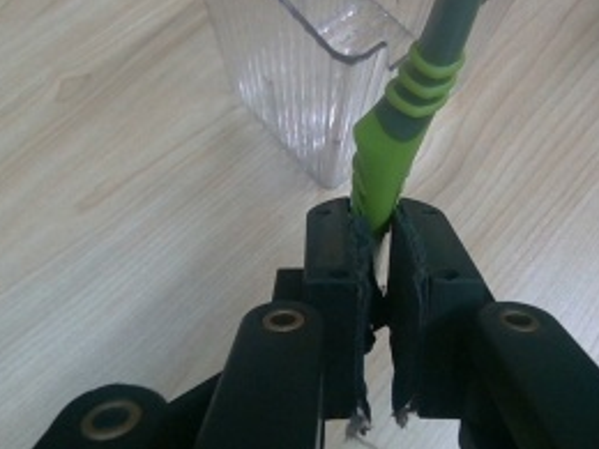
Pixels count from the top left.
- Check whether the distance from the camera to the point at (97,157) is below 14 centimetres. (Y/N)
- N
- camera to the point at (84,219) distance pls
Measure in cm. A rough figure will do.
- 24 centimetres
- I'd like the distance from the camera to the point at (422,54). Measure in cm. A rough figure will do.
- 8 centimetres
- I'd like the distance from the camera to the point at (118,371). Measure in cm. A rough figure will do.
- 22 centimetres
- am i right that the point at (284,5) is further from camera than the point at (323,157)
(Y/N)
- N
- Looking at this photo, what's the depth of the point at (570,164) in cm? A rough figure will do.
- 25 centimetres
